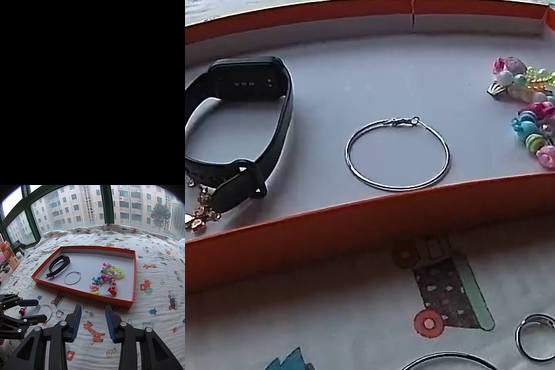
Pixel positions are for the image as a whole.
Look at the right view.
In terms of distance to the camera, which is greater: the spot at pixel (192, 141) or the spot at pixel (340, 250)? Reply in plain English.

The spot at pixel (192, 141) is further.

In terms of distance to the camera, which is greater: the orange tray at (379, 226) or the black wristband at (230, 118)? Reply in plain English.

The black wristband is further.

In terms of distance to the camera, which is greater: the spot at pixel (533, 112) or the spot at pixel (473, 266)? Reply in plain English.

The spot at pixel (533, 112) is further.

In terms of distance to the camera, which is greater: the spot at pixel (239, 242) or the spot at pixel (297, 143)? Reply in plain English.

The spot at pixel (297, 143) is further.

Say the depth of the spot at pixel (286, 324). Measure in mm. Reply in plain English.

Estimated at 140 millimeters.

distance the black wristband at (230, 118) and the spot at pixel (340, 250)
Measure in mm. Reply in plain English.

Estimated: 113 millimeters.

